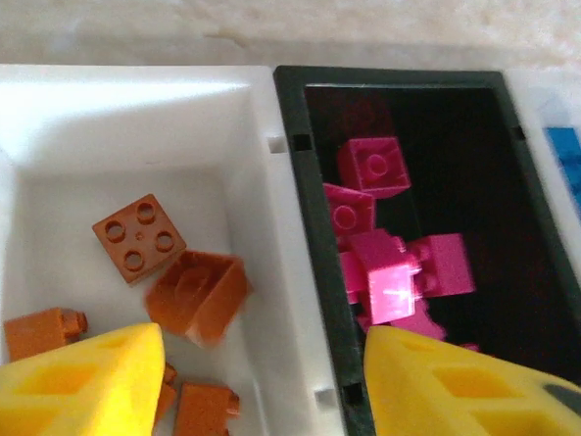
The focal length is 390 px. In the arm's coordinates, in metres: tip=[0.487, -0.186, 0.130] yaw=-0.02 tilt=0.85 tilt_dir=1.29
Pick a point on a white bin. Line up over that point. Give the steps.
White bin: at (130, 113)
Where the gripper would land: (219, 344)
Offset right in the image ≈ -0.043 m
Offset up in the image ≈ 0.086 m
Image right, in the arm's axes = (cos(yaw), sin(yaw)) = (cos(-0.02), sin(-0.02)) = (1.000, -0.020)
Image up, in the arm's axes = (-sin(yaw), cos(yaw)) = (0.020, 1.000)
Move = offset right × image right + offset up × image up = -0.043 × (1.000, -0.020) + 0.086 × (0.020, 1.000) = (-0.041, 0.087) m
Goal = tip + move = (0.487, -0.186) + (-0.041, 0.087) = (0.446, -0.099) m
Distance to move = √((-0.041)² + 0.087²) = 0.096 m
Lined up to begin with (within 0.02 m)? 0.096 ≥ 0.02, so no
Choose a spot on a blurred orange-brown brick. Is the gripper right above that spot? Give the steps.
Blurred orange-brown brick: at (198, 294)
Where the gripper would land: (219, 344)
Offset right in the image ≈ -0.009 m
Offset up in the image ≈ 0.019 m
Image right, in the arm's axes = (cos(yaw), sin(yaw)) = (cos(-0.02), sin(-0.02)) = (1.000, -0.020)
Image up, in the arm's axes = (-sin(yaw), cos(yaw)) = (0.020, 1.000)
Move = offset right × image right + offset up × image up = -0.009 × (1.000, -0.020) + 0.019 × (0.020, 1.000) = (-0.009, 0.019) m
Goal = tip + move = (0.487, -0.186) + (-0.009, 0.019) = (0.478, -0.167) m
Distance to move = √((-0.009)² + 0.019²) = 0.021 m
Lined up (within 0.02 m)? 0.021 ≥ 0.02, so no
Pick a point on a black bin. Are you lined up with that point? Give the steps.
Black bin: at (317, 212)
Where the gripper would land: (219, 344)
Offset right in the image ≈ 0.028 m
Offset up in the image ≈ 0.046 m
Image right, in the arm's axes = (cos(yaw), sin(yaw)) = (cos(-0.02), sin(-0.02)) = (1.000, -0.020)
Image up, in the arm's axes = (-sin(yaw), cos(yaw)) = (0.020, 1.000)
Move = offset right × image right + offset up × image up = 0.028 × (1.000, -0.020) + 0.046 × (0.020, 1.000) = (0.029, 0.045) m
Goal = tip + move = (0.487, -0.186) + (0.029, 0.045) = (0.516, -0.141) m
Distance to move = √(0.029² + 0.045²) = 0.054 m
Lined up (within 0.02 m)? 0.054 ≥ 0.02, so no
